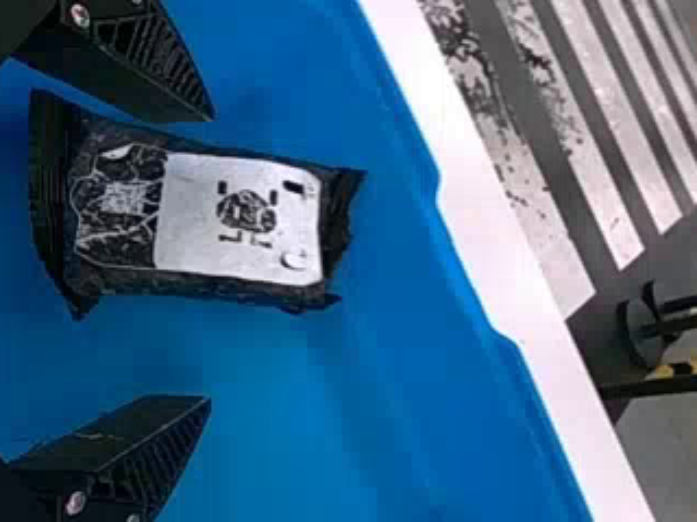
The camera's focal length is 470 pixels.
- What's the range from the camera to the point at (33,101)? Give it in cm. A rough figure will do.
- about 19 cm
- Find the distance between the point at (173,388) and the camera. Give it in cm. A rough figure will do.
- about 21 cm
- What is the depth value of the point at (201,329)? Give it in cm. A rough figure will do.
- about 22 cm
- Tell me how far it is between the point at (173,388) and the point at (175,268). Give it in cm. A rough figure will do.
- about 6 cm
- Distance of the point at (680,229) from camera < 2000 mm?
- no
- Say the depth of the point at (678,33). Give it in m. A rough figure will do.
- about 4.70 m
